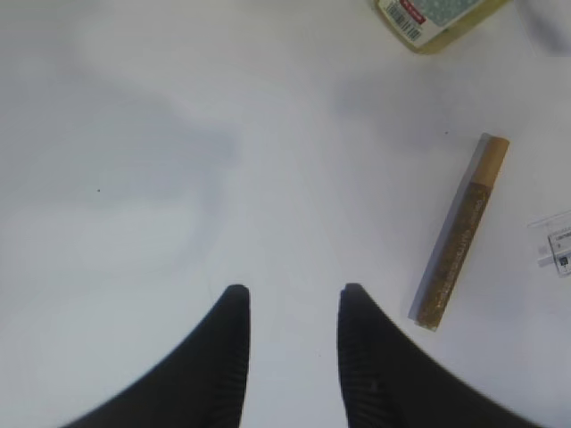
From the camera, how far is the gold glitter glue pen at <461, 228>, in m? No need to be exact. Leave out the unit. 0.28
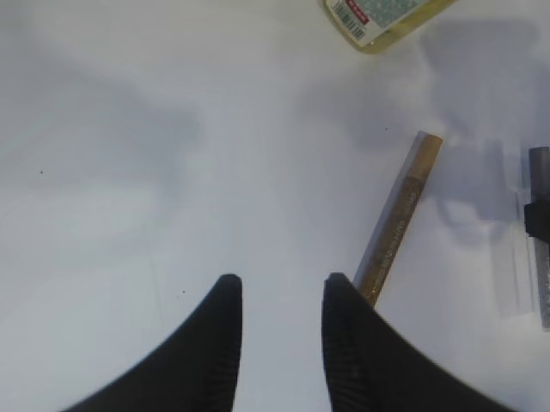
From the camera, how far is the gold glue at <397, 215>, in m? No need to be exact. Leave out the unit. 0.29
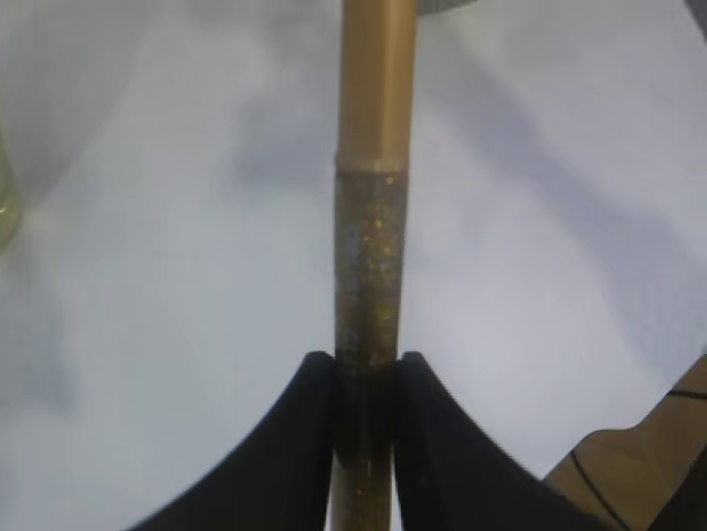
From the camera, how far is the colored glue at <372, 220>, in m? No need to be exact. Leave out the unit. 0.10
